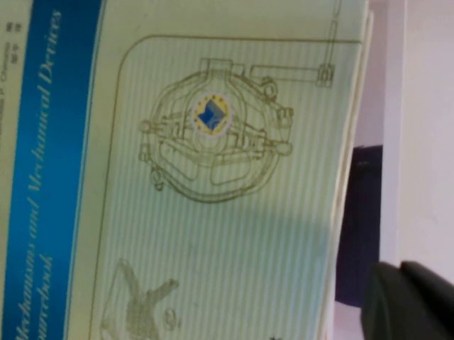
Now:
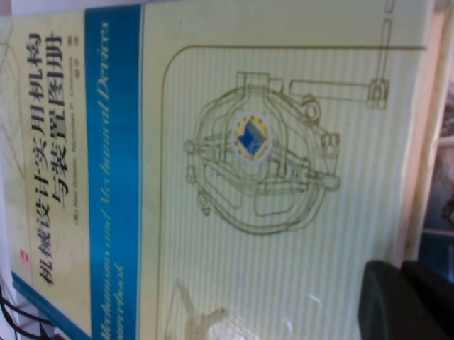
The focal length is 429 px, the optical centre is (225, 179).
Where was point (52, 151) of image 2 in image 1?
out of view
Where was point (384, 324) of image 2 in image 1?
on the gripper
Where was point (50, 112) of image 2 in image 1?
out of view
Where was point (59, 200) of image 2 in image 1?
out of view
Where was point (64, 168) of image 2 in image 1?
out of view
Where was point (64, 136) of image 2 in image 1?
out of view
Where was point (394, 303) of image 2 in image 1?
on the gripper
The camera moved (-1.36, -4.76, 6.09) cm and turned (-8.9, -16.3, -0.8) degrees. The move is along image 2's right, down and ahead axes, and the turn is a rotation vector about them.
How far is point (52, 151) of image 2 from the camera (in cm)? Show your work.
In image 1: out of view, so can't triangulate
Depth by eye ~ 22.5 cm
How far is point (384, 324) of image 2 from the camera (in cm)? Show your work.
In image 1: it moves with the camera, so can't triangulate
Depth by eye ~ 9.0 cm
